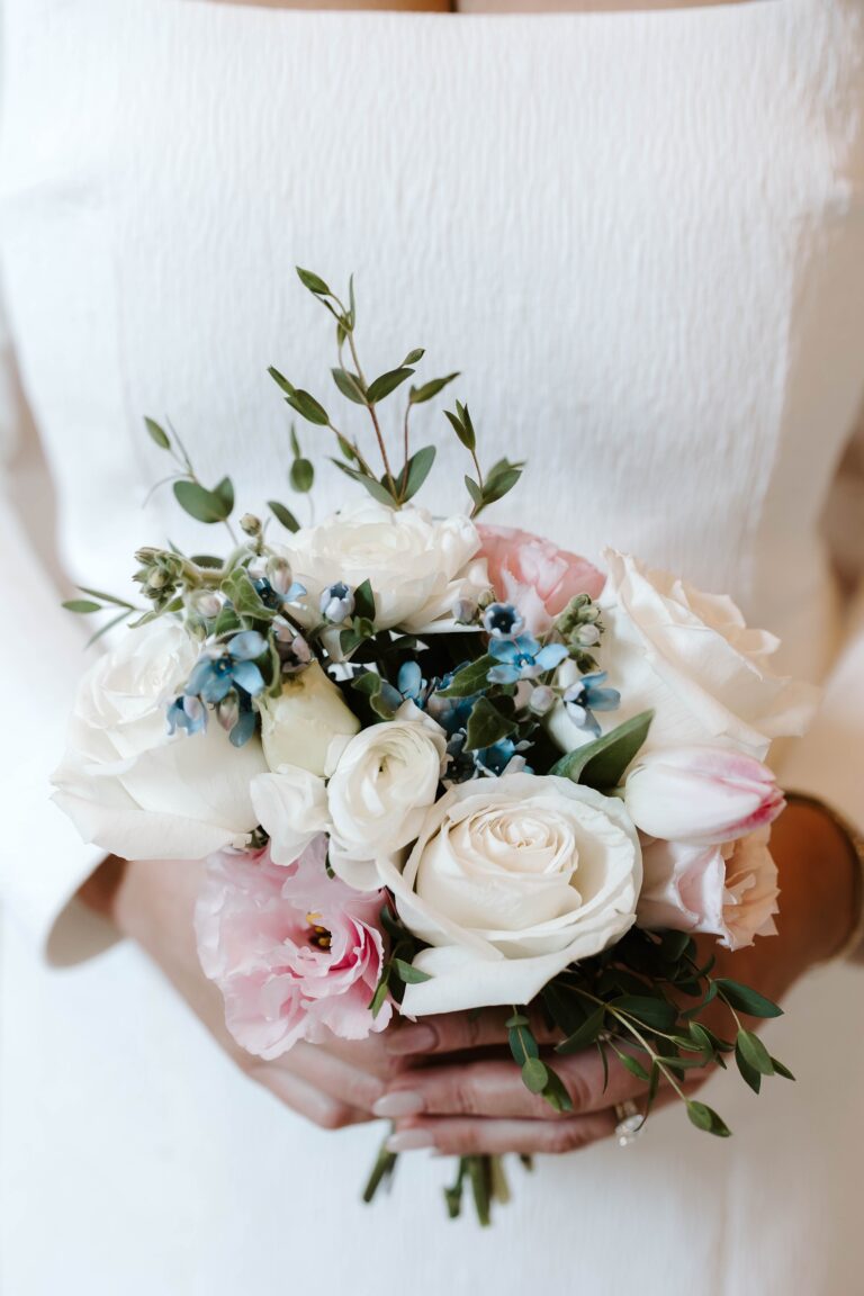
Query: the pink lisianthus flower seen at (289, 950) how wide
Result: The pink lisianthus flower seen at (289, 950): about 0.063 meters.
Query: Teleop here, how wide is the bridal bouquet seen at (443, 770) so I can set the jaws?
Result: Somewhere near 0.264 meters.
Query: Quick one: is the green eucalyptus leaf seen at (605, 755) under 0.04 meters wide?
Result: yes
